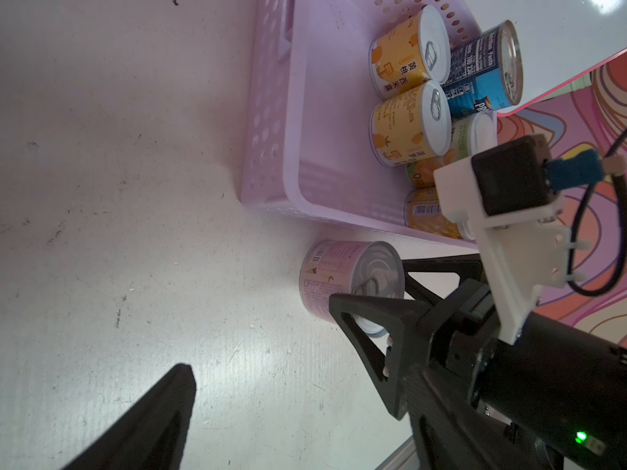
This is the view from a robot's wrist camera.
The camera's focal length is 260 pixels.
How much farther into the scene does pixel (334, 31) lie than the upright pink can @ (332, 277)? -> About 5.9 cm.
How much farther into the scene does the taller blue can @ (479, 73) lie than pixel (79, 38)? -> About 16.0 cm.
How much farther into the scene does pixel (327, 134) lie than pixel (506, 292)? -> About 12.7 cm.
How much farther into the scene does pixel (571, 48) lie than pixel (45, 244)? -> About 26.3 cm.
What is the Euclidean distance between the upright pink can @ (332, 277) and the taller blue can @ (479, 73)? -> About 27.5 cm.
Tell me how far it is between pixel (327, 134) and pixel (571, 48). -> About 40.6 cm.
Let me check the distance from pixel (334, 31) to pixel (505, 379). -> About 31.2 cm.
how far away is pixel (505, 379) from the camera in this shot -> About 14.8 cm.
